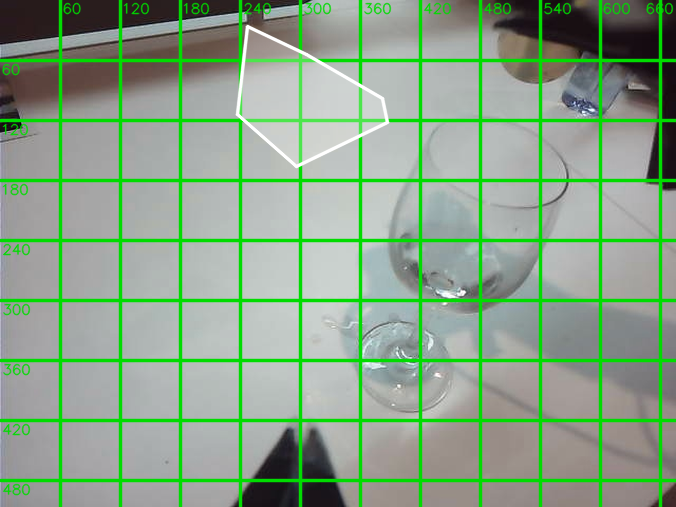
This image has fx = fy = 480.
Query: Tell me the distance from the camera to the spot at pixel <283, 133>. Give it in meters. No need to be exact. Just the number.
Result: 0.53
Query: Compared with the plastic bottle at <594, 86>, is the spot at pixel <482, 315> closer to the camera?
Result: Yes
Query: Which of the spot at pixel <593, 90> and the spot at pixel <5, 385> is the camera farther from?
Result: spot at pixel <593, 90>
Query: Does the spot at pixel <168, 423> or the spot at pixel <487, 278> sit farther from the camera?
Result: spot at pixel <168, 423>
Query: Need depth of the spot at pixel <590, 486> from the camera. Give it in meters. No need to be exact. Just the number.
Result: 0.33
